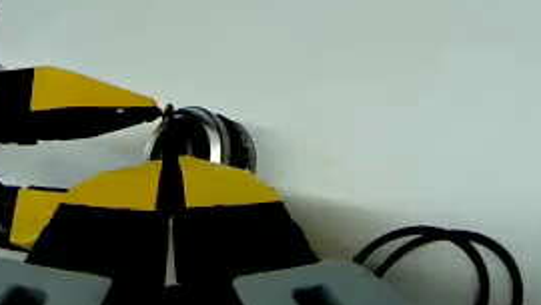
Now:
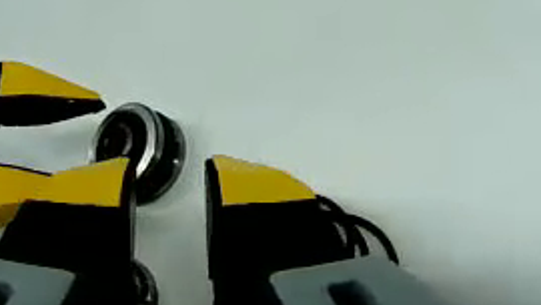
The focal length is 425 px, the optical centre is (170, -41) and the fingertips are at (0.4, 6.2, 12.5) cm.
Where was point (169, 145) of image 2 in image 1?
[236, 151]
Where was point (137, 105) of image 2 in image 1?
[194, 109]
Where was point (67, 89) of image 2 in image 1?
[114, 96]
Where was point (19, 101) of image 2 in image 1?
[55, 114]
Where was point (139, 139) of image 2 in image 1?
[200, 146]
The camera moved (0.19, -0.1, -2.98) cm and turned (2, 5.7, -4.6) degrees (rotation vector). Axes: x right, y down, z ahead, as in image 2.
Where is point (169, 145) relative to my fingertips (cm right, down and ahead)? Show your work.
Match in image 1: (236, 151)
Lens distortion: too large to triangulate
Estimated depth ≈ 16.3 cm
Right of the camera ≈ 0.0 cm
Down from the camera ≈ 7.6 cm
Offset = (right, down, depth) - fingertips = (0.0, 7.6, 16.3) - (0.4, 6.2, 12.5) = (-0.4, 1.4, 3.8) cm
Between the fingers? no
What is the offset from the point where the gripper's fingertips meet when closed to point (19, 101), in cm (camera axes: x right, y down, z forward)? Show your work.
Match in image 1: (55, 114)
Lens distortion: too large to triangulate
Estimated depth ≈ 16.9 cm
Right of the camera ≈ -6.6 cm
Down from the camera ≈ 6.1 cm
Offset = (right, down, depth) - fingertips = (-6.6, 6.1, 16.9) - (0.4, 6.2, 12.5) = (-7.0, -0.1, 4.4) cm
Between the fingers? no
